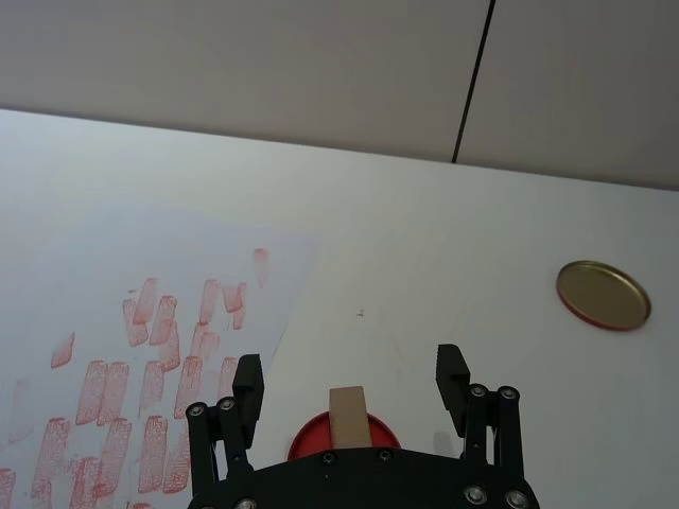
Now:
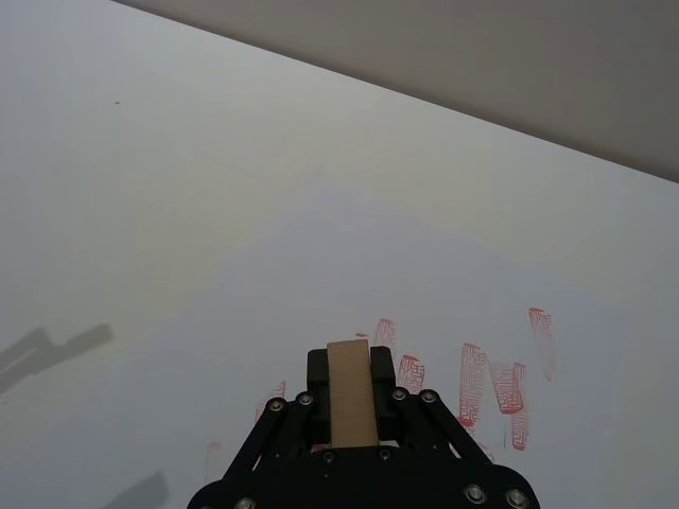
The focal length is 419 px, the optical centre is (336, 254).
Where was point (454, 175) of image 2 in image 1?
[206, 179]
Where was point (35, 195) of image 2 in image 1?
out of view
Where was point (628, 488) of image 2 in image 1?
[302, 332]
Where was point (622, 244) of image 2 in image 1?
[315, 199]
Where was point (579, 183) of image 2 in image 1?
[293, 168]
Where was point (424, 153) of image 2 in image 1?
[185, 168]
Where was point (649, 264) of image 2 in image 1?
[331, 207]
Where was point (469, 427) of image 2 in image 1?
[205, 326]
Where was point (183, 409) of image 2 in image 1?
out of view
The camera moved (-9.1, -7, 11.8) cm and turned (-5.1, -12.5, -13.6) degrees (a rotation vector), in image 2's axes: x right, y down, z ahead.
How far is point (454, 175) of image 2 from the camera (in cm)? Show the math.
Same point in image 1: (206, 179)
Lens distortion: small
Without the rotation = (206, 179) rotated by (5.1, 12.5, 13.6) degrees = (324, 126)
Parallax in x = 324 - 454 = -130 px
Pixels from centre = 324 - 336 = -12 px
Depth = (focal length * move right - pixels from centre * move ahead) / parallax = (419 * (-9.1) - (-12) * 11.8) / (-130) = (-3812.9 - (-141.6)) / (-130) = -3671.3 / (-130) = 28.2 cm
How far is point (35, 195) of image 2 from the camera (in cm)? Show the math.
Same point in image 1: out of view, so can't triangulate
Depth ≈ 26.3 cm
